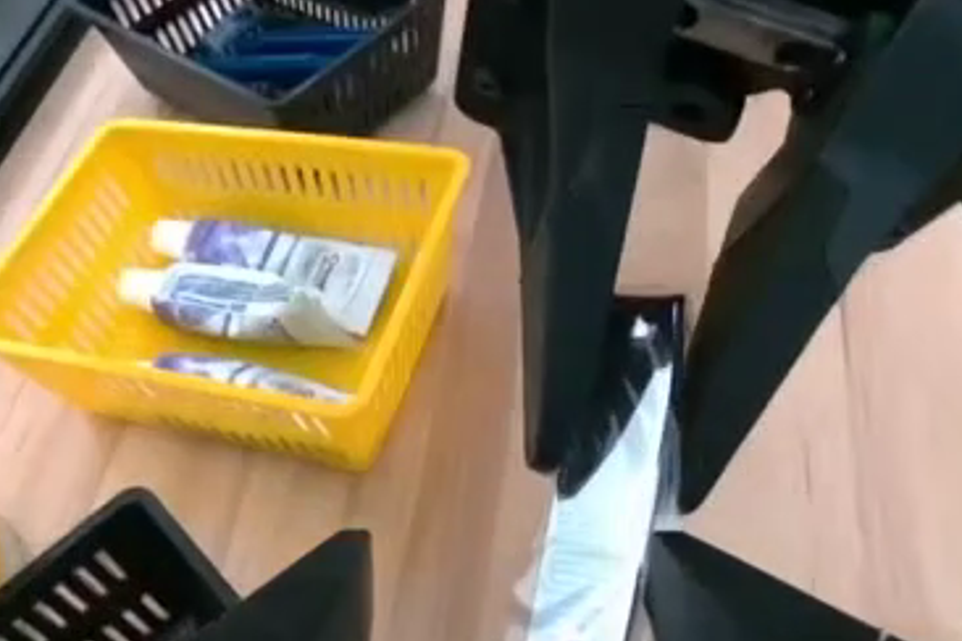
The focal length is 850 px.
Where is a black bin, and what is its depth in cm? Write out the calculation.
Location: (159, 1)
Edge pixels: (102, 30), (438, 50)
Size in pixels = √((438 − 102)² + (50 − 30)²) = 337 px
Actual size ≈ 15.3 cm
Depth = focal length × actual size ÷ size in pixels = 850 × 15.3 ÷ 337 = 38.6 cm
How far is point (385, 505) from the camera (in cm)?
28.5
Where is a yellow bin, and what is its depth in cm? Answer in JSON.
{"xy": [369, 193], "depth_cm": 31.4}
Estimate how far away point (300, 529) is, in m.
0.285
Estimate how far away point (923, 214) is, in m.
0.142
